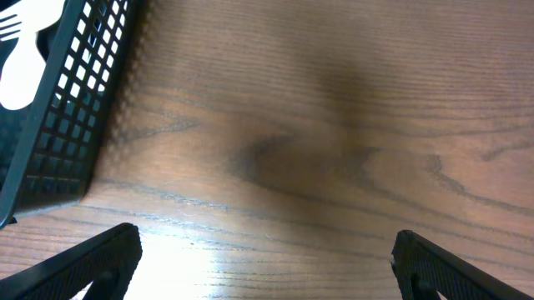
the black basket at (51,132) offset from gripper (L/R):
4.7 in left.
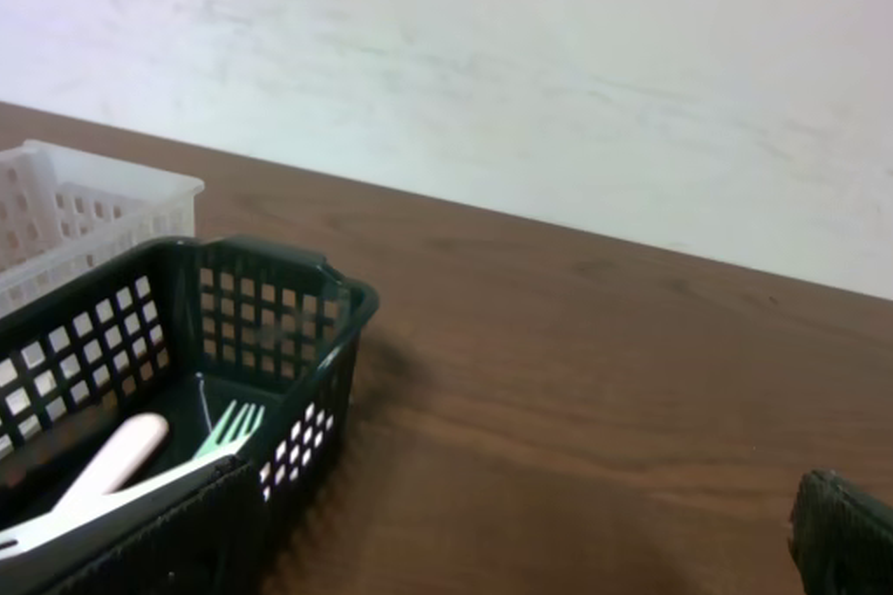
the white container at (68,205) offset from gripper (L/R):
11.4 in left.
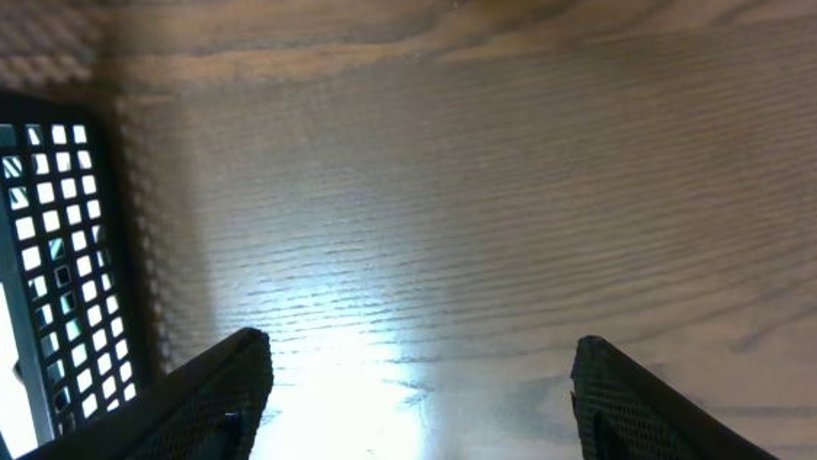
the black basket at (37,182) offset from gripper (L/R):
6.2 in left.
